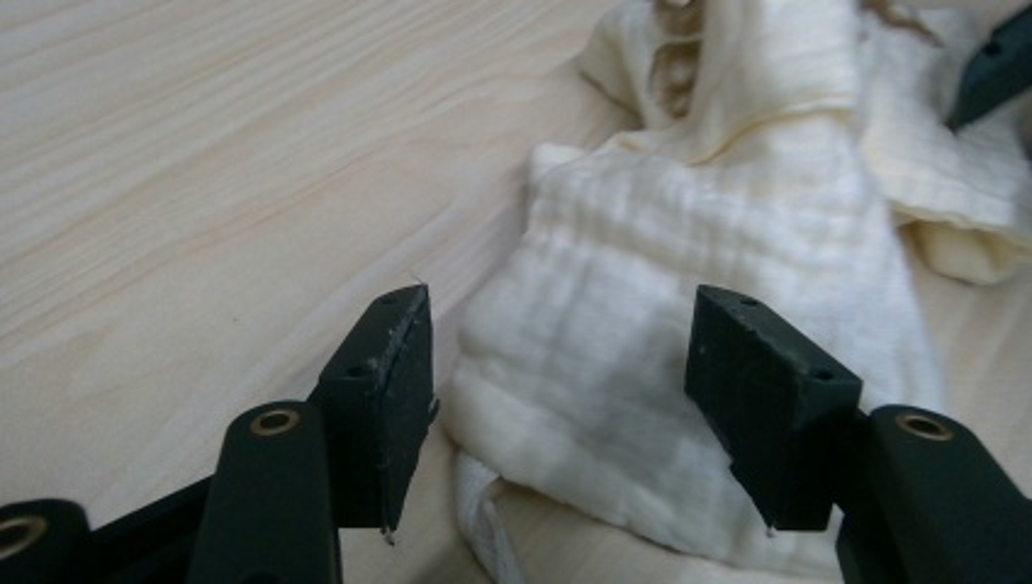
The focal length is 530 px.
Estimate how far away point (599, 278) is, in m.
0.10
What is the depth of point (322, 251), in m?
0.14
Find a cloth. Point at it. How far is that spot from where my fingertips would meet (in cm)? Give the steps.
Where the fingertips would meet: at (561, 327), depth ≈ 11.4 cm
Cloth: at (728, 200), depth ≈ 10.9 cm
Ahead = object depth − fingertip depth = 10.9 − 11.4 = -0.5 cm
Right of the fingertips ≈ 3.4 cm
Down from the fingertips ≈ -2.6 cm
Straight-line distance = √(ahead² + right² + down²) = √((-0.5)² + 3.4² + (-2.6)²) = 4.3 cm
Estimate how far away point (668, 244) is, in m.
0.10
